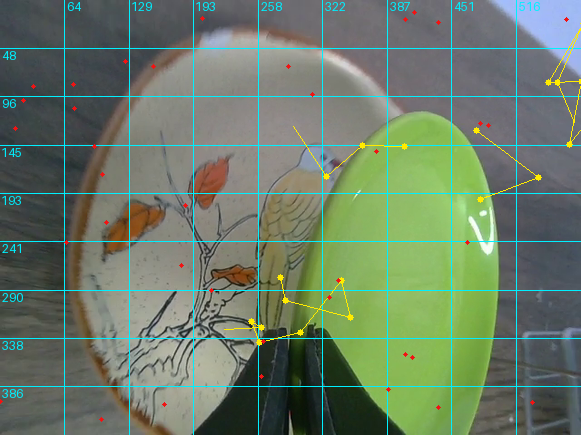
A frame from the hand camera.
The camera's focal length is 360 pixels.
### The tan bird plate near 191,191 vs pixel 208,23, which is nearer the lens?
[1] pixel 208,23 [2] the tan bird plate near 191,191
2

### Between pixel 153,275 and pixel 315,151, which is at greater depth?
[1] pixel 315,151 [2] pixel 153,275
1

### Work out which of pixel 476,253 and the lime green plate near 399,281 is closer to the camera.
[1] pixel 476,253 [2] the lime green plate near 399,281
2

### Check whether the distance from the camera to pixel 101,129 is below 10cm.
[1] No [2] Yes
1

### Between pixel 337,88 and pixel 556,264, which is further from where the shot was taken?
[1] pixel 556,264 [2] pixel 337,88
1

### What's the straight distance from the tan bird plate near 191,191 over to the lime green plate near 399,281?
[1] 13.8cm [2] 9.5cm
2

